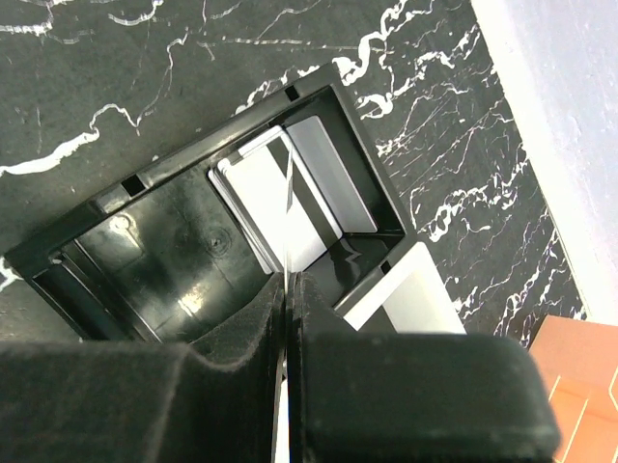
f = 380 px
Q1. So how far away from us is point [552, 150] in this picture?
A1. 45.9 cm

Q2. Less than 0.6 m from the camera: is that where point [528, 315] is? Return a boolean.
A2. true

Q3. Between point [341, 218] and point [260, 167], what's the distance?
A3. 6.8 cm

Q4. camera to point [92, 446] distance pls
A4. 2.9 cm

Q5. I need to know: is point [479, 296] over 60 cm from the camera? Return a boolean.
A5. false

